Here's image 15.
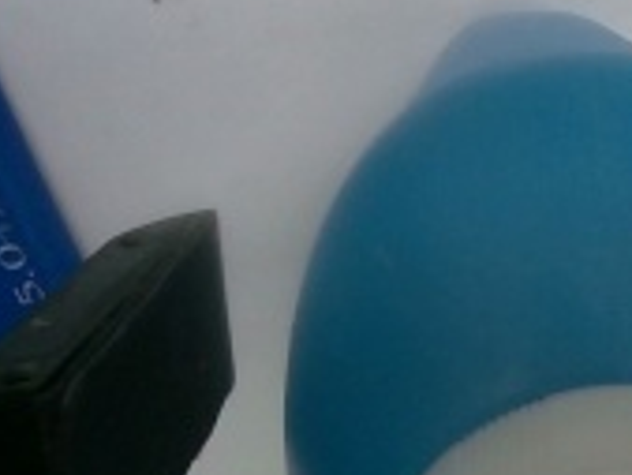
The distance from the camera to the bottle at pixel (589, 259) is five centimetres.
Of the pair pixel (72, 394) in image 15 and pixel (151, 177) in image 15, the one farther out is pixel (151, 177) in image 15.
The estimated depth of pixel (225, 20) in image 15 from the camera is twenty-two centimetres.
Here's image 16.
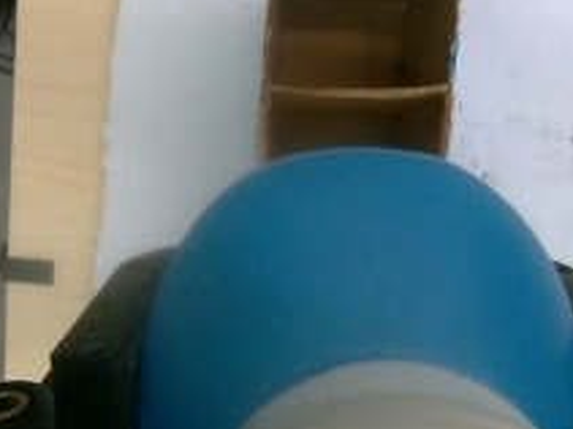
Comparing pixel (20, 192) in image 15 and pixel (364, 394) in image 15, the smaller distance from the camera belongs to pixel (364, 394) in image 15.
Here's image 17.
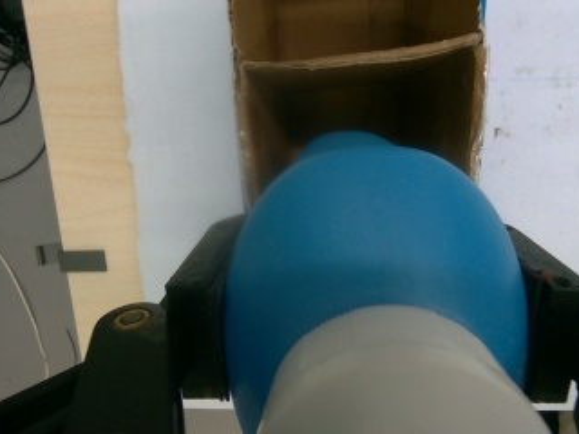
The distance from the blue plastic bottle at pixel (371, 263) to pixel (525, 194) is thirty-one centimetres.
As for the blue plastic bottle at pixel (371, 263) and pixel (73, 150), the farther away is pixel (73, 150).
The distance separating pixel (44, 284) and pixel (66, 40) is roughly one hundred two centimetres.
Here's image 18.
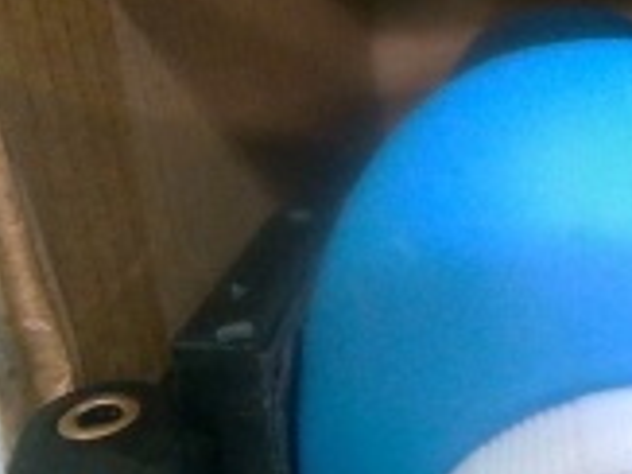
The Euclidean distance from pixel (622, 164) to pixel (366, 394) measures three centimetres.
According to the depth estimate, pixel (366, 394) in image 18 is seven centimetres from the camera.
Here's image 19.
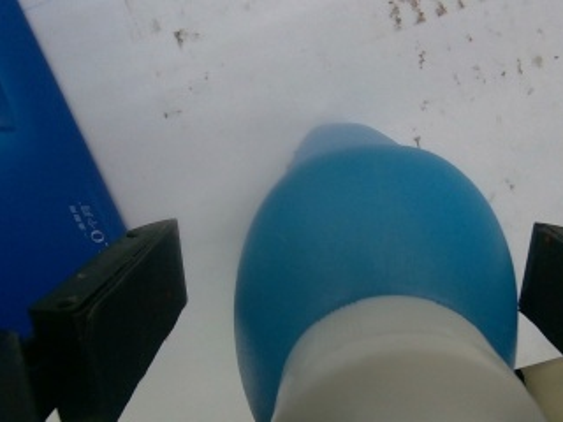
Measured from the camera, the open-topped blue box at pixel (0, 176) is seventeen centimetres away.
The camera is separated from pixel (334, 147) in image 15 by twenty-two centimetres.
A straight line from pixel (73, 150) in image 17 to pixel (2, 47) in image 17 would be ninety-two centimetres long.
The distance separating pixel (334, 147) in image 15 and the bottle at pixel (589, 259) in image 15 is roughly seventeen centimetres.
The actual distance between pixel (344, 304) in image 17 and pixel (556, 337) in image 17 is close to four centimetres.
